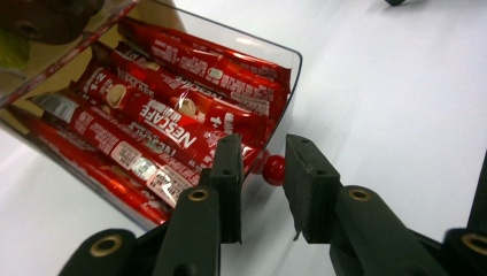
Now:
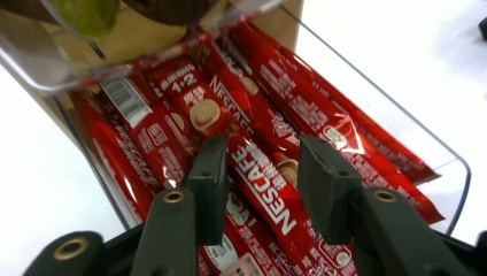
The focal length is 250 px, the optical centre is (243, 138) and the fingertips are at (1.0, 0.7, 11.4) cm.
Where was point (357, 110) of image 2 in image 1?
[228, 50]
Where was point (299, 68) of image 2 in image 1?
[182, 38]
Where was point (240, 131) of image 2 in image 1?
[142, 96]
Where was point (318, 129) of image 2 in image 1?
[204, 73]
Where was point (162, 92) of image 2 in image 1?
[87, 95]
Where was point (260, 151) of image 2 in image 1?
[159, 102]
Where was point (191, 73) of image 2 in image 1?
[101, 72]
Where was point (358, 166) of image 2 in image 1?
[234, 84]
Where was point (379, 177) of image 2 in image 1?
[247, 86]
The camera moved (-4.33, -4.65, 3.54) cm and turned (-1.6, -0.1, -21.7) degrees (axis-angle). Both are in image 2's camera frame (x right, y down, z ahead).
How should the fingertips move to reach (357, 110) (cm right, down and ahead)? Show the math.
Same point in image 1: (228, 50)
Lens distortion: small
Without the rotation = (228, 50) rotated by (1.6, 0.1, 21.7) degrees = (264, 43)
Parallax in x = 264 - 357 = -93 px
Pixels from centre = 264 - 243 = 21 px
Depth = (focal length × move right - pixels from centre × move ahead) / parallax = (250 × (-4.33) - 21 × 3.54) / (-93) = (-1082.5 - 74.34) / (-93) = -1156.84 / (-93) = 12.4 cm
Right of the camera = (x - centre x) × depth / focal length = (357 - 243) × 12.4 / 250 = 5.7 cm
Down from the camera = (y - centre y) × depth / focal length = (110 - 138) × 12.4 / 250 = -1.4 cm
From the fingertips = (right, down, depth) - fingertips = (5.7, -1.4, 12.4) - (1.0, 0.7, 11.4) = (4.7, -2.1, 1.0) cm
If I closed now, would that point be between the fingertips? no
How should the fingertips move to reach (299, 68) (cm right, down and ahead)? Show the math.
Same point in image 1: (182, 38)
Lens distortion: small
Without the rotation = (182, 38) rotated by (1.6, 0.1, 21.7) degrees = (225, 14)
Parallax in x = 225 - 299 = -74 px
Pixels from centre = 225 - 243 = -18 px
Depth = (focal length × move right - pixels from centre × move ahead) / parallax = (250 × (-4.33) - (-18) × 3.54) / (-74) = (-1082.5 - (-63.72)) / (-74) = -1018.78 / (-74) = 13.8 cm
Right of the camera = (x - centre x) × depth / focal length = (299 - 243) × 13.8 / 250 = 3.1 cm
Down from the camera = (y - centre y) × depth / focal length = (68 - 138) × 13.8 / 250 = -3.9 cm
From the fingertips = (right, down, depth) - fingertips = (3.1, -3.9, 13.8) - (1.0, 0.7, 11.4) = (2.1, -4.6, 2.4) cm
If I closed now, would that point be between the fingertips? no
